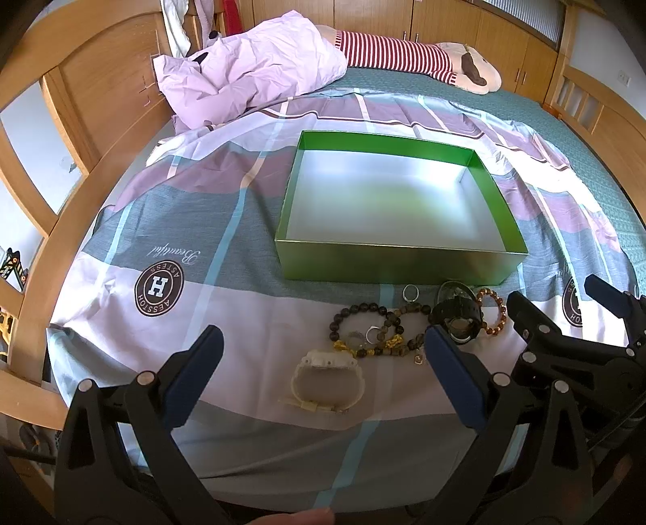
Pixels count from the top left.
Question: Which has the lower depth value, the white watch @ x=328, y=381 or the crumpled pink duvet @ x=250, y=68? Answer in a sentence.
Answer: The white watch sits closer.

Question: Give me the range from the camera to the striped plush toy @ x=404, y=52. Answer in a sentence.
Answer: That's 73.4 centimeters.

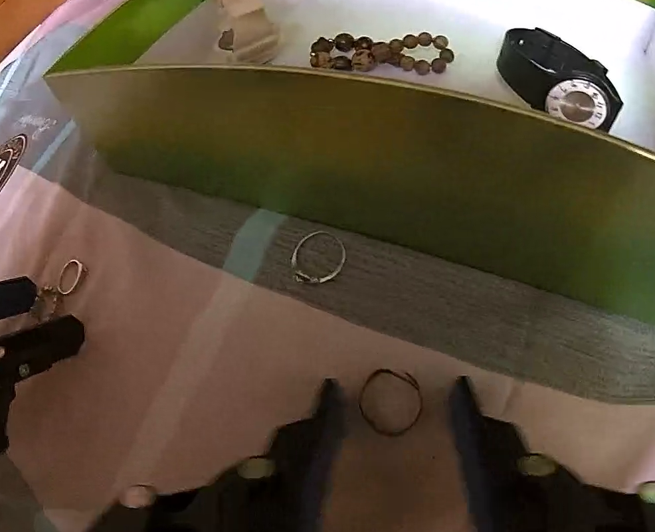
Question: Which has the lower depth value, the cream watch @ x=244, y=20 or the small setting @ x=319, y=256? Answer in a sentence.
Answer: The small setting sits closer.

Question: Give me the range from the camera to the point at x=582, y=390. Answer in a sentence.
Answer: That's 10.9 centimeters.

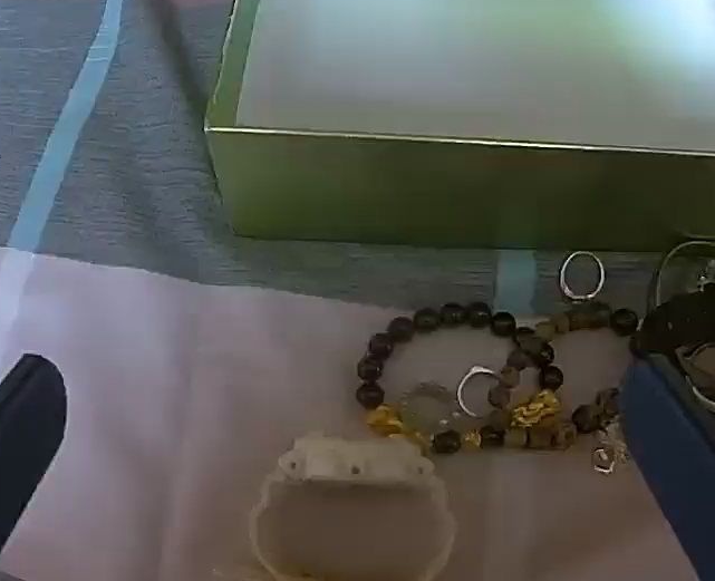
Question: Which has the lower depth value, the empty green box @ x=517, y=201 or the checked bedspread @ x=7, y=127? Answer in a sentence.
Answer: The empty green box sits closer.

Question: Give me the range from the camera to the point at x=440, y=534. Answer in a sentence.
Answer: That's 23.0 centimeters.

